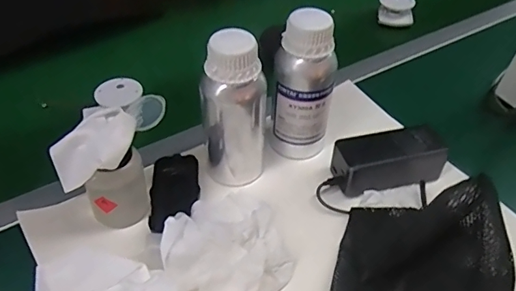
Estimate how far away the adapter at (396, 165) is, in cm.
53.5
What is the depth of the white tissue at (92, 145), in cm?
42.4
